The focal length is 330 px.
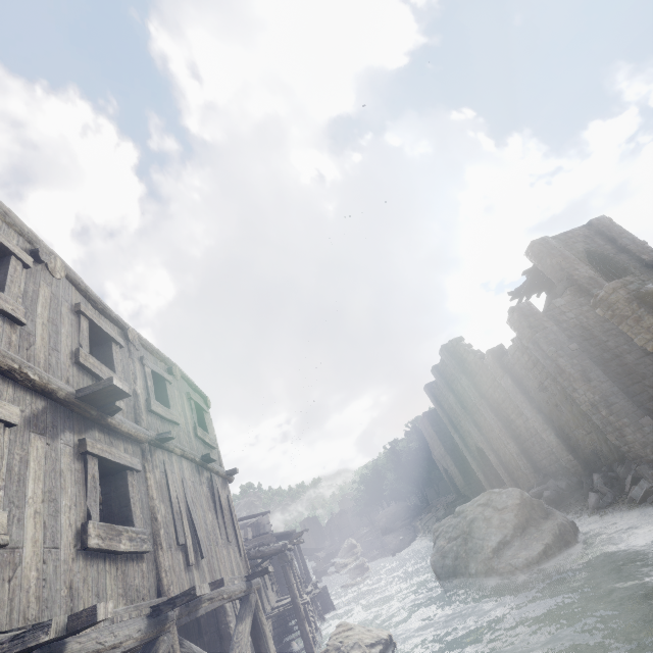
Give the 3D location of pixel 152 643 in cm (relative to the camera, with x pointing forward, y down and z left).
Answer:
(426, 414, 227)

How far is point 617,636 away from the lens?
8195 millimetres

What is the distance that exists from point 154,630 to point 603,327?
22.9 m

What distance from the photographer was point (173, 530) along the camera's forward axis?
5.86m

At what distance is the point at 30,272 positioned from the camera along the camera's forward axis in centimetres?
510

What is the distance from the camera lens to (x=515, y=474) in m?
26.5

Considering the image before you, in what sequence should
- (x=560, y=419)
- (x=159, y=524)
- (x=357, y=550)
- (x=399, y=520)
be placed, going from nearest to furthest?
(x=159, y=524), (x=560, y=419), (x=357, y=550), (x=399, y=520)

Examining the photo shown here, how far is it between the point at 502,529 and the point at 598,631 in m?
6.36

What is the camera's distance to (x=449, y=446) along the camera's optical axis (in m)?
39.1

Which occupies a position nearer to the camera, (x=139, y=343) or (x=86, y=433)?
(x=86, y=433)

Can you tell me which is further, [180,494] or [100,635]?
[180,494]

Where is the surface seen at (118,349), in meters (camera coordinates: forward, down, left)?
(6.80, 0.48, 4.32)

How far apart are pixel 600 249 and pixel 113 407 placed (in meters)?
27.6

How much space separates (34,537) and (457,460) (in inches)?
1639

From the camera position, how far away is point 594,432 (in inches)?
681

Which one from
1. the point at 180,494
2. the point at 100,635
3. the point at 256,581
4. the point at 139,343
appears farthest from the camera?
the point at 256,581

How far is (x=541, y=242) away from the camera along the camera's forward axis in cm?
2191

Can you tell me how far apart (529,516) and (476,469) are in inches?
768

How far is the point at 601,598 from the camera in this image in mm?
10188

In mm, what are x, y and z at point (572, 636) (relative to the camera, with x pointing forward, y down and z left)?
(9109, 8640, -6875)

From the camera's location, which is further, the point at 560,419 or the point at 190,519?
the point at 560,419

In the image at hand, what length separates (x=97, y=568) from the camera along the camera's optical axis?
3904mm

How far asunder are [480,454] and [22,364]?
35323 mm
